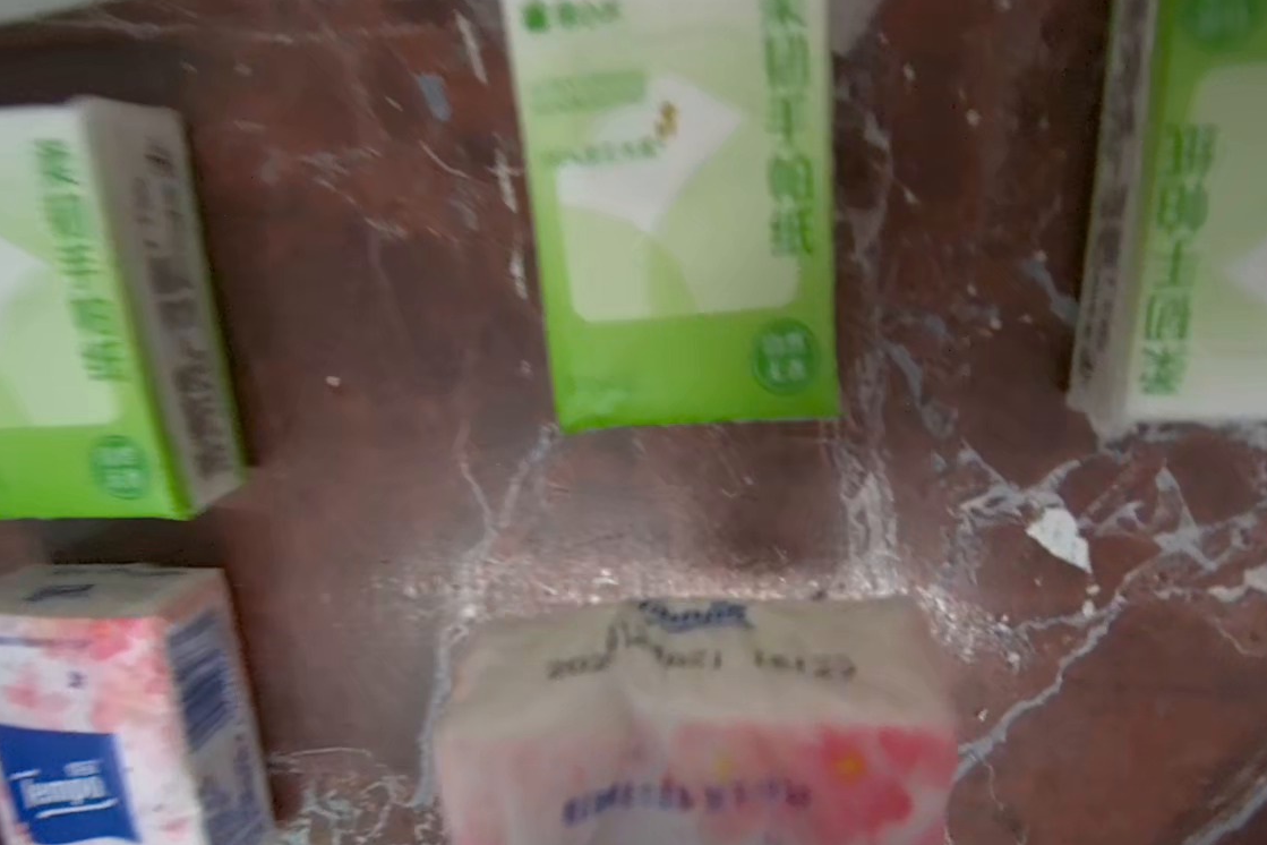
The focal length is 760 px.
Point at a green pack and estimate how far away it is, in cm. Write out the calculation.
Location: (668, 53)
Endpoints: (530, 204), (830, 173)
Span in the image = sqrt((830 - 530)**2 + (204 - 173)**2) = 302 px
Actual span ~ 5.1 cm
Distance from the camera = focal length * actual span / span in the image = 760 * 5.1 / 302 = 12.8 cm
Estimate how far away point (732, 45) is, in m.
0.122
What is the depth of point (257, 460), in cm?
18.0
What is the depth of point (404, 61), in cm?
15.4
